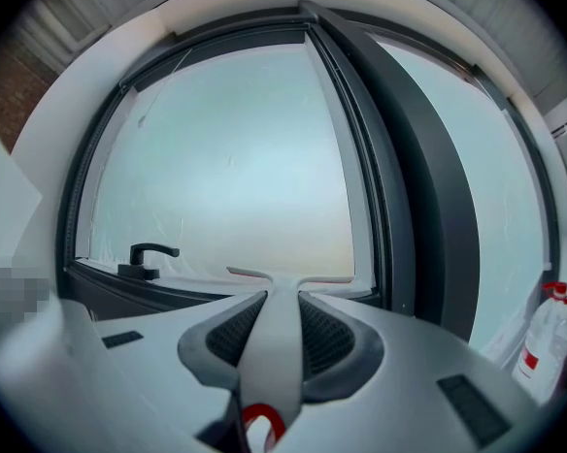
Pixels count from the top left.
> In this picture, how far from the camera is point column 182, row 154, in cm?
25.5 cm.
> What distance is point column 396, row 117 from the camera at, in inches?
4.8 in.
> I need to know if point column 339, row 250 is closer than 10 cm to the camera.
No.
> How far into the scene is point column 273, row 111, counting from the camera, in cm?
25.3 cm.
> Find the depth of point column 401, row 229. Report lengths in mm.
128 mm.
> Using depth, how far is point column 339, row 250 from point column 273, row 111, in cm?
29.7 cm.
